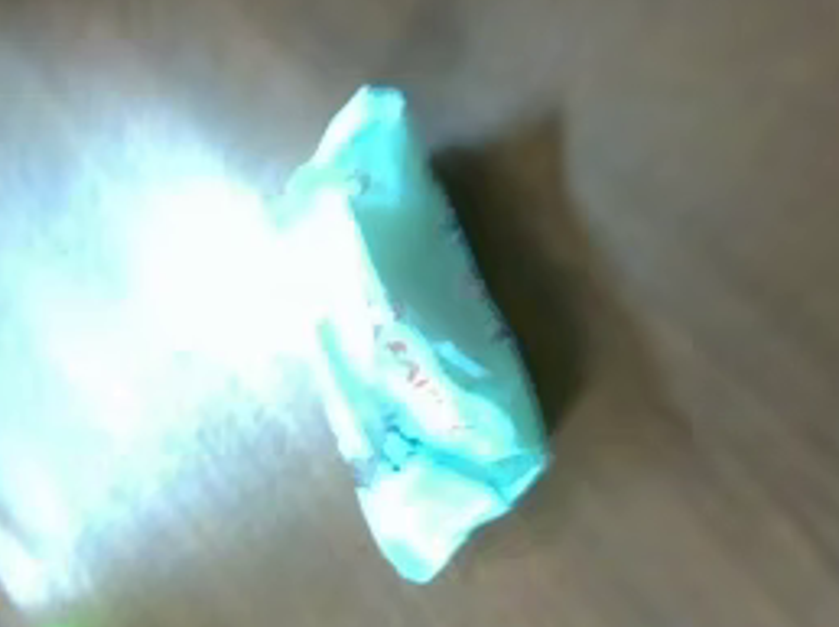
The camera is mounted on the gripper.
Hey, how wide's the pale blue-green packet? 5.5 cm
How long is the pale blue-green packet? 12.2 cm
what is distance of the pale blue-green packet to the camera 28.0 cm
